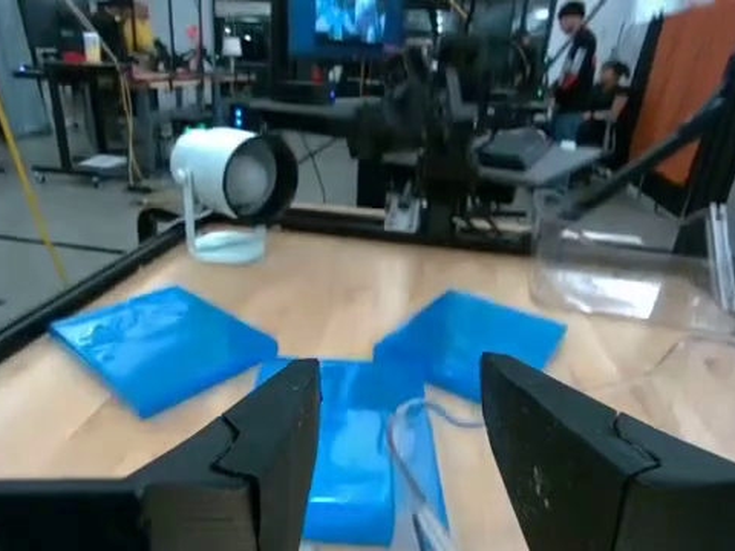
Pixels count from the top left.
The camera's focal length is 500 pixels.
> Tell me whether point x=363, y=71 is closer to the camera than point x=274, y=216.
no
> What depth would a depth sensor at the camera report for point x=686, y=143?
66.5 cm
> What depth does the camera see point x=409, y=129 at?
57.1 cm
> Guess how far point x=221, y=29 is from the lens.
404.9 cm
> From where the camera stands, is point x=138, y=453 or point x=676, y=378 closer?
point x=138, y=453
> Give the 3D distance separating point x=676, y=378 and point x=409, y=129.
37.3 cm
